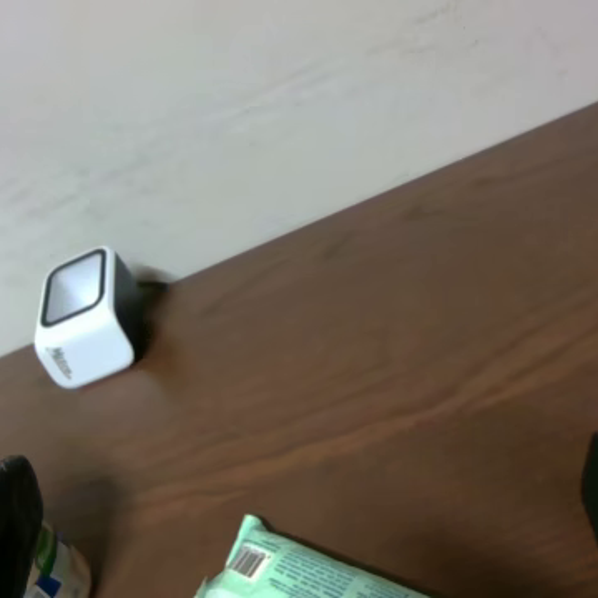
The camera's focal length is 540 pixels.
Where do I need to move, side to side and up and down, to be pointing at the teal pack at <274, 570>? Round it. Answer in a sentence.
Aligning the claw with the teal pack at <274, 570> in the end effector's frame takes 0 in left and 6 in down.

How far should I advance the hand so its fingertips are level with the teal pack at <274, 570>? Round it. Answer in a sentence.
Projected onto the approach axis, the distance from the fingertips to the teal pack at <274, 570> comes to 4 in.

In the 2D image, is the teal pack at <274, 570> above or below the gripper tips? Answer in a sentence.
The teal pack at <274, 570> appears below the gripper tips in the 2D image.

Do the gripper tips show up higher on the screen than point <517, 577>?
Yes.

